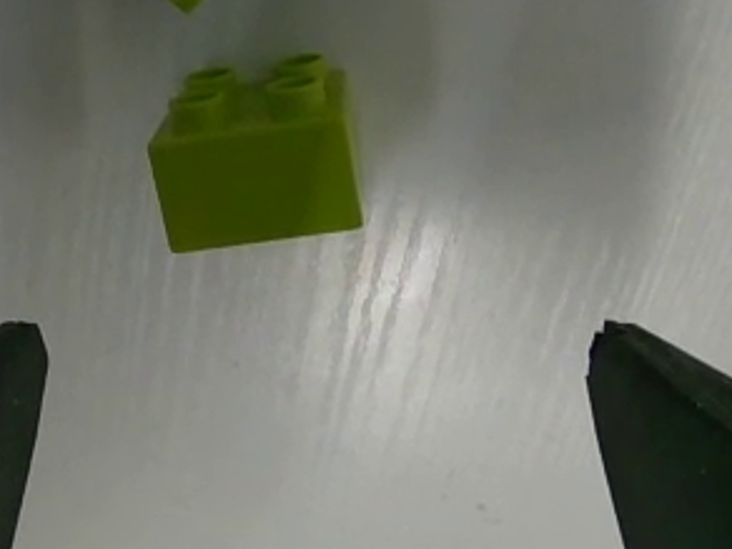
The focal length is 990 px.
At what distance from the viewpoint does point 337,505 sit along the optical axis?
219 millimetres

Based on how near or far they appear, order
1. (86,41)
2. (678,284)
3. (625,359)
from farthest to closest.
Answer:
(678,284) → (86,41) → (625,359)

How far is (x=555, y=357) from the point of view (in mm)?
204

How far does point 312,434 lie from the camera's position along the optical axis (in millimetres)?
211

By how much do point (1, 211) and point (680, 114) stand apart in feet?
0.43

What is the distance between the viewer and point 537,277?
0.20 m

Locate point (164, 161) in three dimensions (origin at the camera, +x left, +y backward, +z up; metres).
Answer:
(0.032, -0.153, 0.018)

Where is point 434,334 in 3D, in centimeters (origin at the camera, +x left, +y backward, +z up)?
(-1.4, -20.1, -1.2)

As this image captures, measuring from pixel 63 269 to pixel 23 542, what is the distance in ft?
0.23

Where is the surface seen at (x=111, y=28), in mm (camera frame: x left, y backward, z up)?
(46, -174, 44)

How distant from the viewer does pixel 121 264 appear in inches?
7.62

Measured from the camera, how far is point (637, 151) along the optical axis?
18.5 cm

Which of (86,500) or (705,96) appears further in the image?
(86,500)

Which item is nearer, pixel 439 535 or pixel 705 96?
pixel 705 96

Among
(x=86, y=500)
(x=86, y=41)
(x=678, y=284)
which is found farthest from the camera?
(x=86, y=500)

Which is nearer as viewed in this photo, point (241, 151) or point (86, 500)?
point (241, 151)

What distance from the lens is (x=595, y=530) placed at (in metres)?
0.22

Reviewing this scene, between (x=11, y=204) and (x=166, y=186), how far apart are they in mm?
50

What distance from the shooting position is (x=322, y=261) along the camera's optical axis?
0.637ft

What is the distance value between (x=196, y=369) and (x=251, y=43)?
6.9 centimetres

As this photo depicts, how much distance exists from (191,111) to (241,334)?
0.199ft

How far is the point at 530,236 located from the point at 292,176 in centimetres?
5.8

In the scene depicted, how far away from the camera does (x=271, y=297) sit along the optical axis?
0.647 ft
